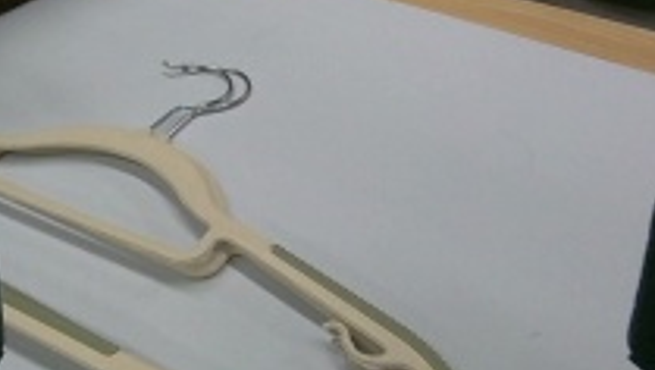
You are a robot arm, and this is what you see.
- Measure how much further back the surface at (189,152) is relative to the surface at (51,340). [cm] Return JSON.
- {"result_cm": 9.6}
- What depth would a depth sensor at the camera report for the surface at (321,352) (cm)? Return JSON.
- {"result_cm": 26.6}
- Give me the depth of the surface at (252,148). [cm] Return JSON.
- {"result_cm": 36.2}
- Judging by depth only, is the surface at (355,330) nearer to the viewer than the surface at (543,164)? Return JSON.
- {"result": true}
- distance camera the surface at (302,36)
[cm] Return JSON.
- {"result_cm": 45.5}
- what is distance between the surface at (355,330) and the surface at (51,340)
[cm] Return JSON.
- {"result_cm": 12.1}
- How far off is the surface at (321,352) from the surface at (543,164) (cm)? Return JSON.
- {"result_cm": 16.2}
